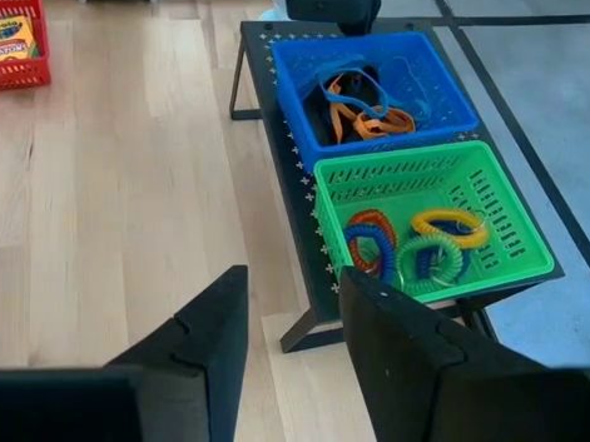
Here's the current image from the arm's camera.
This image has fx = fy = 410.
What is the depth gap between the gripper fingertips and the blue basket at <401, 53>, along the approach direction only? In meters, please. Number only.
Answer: 0.304
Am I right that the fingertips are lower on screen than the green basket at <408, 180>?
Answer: yes
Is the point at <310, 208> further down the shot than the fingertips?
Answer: no
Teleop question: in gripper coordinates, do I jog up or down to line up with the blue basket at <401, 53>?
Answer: up
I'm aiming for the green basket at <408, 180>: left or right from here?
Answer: right
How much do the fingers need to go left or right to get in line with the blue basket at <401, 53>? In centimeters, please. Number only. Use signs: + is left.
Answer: -11.7
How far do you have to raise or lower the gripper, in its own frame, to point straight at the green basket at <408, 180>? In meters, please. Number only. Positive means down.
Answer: 0.037
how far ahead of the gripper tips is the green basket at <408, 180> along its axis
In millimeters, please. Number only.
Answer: 232
